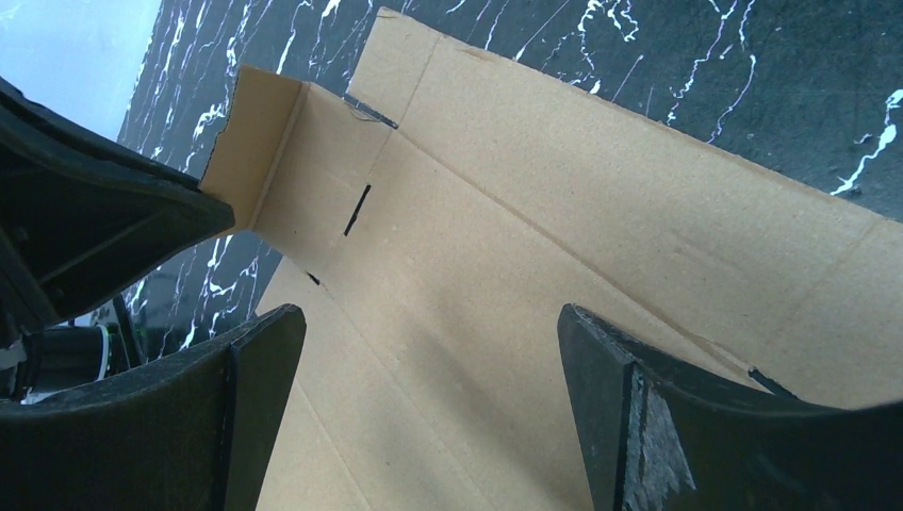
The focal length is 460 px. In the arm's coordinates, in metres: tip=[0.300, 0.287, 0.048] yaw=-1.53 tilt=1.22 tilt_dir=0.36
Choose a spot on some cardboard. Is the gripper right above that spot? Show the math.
Cardboard: at (543, 202)
Where the gripper would land: (488, 321)
Offset right in the image ~ 0.027 m
Offset up in the image ~ 0.041 m
Image right, in the arm's axes = (cos(yaw), sin(yaw)) = (cos(-1.53), sin(-1.53)) = (0.041, -0.999)
Image up, in the arm's axes = (-sin(yaw), cos(yaw)) = (0.999, 0.041)
Move = offset right * image right + offset up * image up = 0.027 * (0.041, -0.999) + 0.041 * (0.999, 0.041) = (0.042, -0.025) m
New position = tip + move = (0.300, 0.287) + (0.042, -0.025) = (0.342, 0.262) m
Length of the move = sqrt(0.042**2 + (-0.025)**2) = 0.049 m
Lined up (within 0.02 m)? 0.049 >= 0.02, so no
